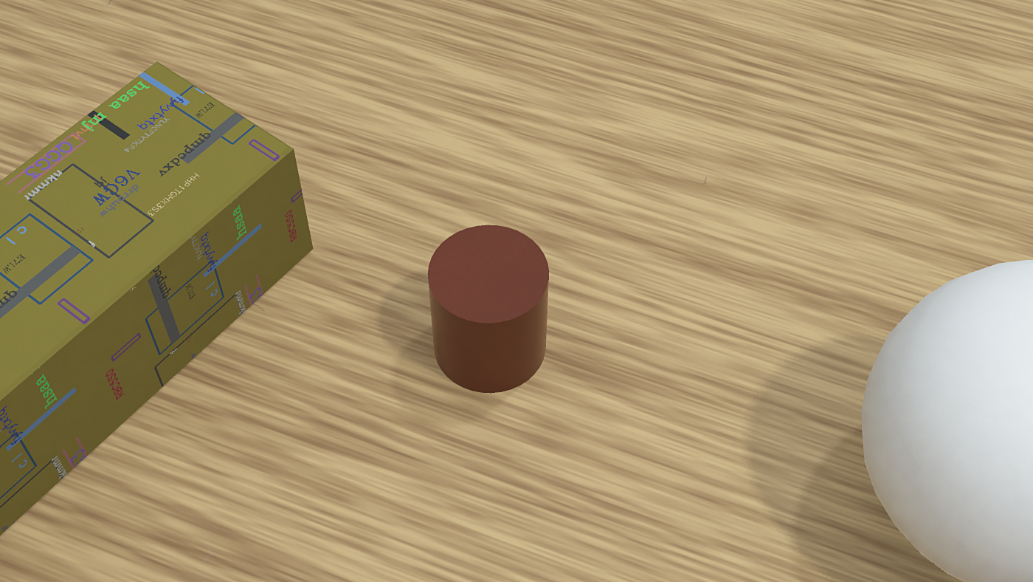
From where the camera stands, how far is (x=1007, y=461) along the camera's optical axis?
0.236 metres

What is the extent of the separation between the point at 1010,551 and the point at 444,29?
21.1 cm

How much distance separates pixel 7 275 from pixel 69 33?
0.392 feet

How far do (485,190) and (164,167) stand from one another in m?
0.084

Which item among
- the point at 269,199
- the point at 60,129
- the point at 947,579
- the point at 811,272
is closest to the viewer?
the point at 947,579

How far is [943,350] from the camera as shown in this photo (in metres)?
0.248

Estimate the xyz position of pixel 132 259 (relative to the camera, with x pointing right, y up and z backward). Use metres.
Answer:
(-0.081, 0.007, -0.281)

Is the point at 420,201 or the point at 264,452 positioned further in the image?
the point at 420,201

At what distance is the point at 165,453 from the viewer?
298 mm

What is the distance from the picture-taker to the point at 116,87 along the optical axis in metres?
0.363

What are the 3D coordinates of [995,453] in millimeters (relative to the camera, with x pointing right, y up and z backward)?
(85, -29, -237)

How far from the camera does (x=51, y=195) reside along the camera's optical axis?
0.956ft

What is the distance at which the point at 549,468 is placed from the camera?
0.297 m

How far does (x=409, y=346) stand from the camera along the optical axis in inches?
12.41

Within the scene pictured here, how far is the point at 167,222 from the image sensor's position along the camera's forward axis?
0.287 meters

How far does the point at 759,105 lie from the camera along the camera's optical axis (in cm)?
36.1

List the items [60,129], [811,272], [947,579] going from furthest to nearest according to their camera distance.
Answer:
[60,129]
[811,272]
[947,579]

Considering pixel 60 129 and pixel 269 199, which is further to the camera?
pixel 60 129

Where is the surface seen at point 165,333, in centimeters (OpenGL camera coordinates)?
(-7.8, -0.9, -29.7)

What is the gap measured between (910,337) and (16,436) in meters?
0.179

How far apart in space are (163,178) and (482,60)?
0.357 ft

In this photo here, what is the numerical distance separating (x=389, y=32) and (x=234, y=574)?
0.537 feet

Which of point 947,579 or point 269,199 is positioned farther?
point 269,199
